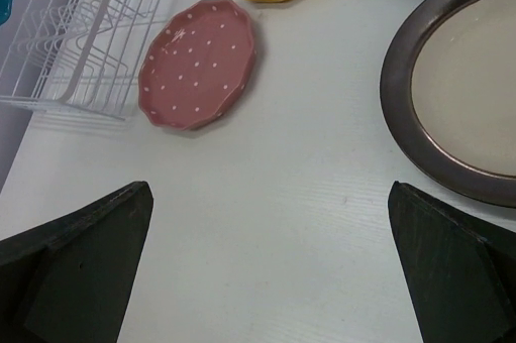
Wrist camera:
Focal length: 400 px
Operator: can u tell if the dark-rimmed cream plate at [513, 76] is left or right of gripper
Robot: I'd say right.
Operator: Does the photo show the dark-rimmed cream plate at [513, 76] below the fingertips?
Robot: No.
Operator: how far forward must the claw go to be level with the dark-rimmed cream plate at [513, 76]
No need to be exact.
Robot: 18 centimetres along the approach axis.
